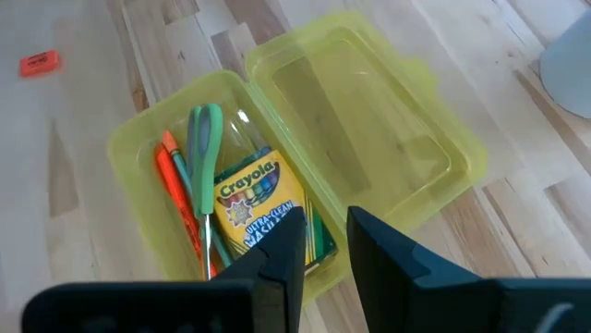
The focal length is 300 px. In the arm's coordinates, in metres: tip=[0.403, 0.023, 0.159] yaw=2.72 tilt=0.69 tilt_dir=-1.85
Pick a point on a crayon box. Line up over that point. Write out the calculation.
Crayon box: pixel (259, 205)
Spot straight below the gripper: (334, 245)
Error right in the picture ~ -0.060 m
Error up in the picture ~ 0.032 m
Picture right, in the arm's axes = (cos(yaw), sin(yaw)) = (cos(2.72), sin(2.72)) = (-0.912, 0.409)
Picture up, in the arm's axes = (-sin(yaw), cos(yaw)) = (-0.409, -0.912)
Move = error right * picture right + error up * picture up = -0.060 * (-0.912, 0.409) + 0.032 * (-0.409, -0.912) = (0.042, -0.054) m
New position = tip + move = (0.403, 0.023) + (0.042, -0.054) = (0.445, -0.031) m
Length of the move = sqrt(0.042**2 + (-0.054)**2) = 0.068 m
Lined up before moving (within 0.02 m)? 0.068 >= 0.02, so no
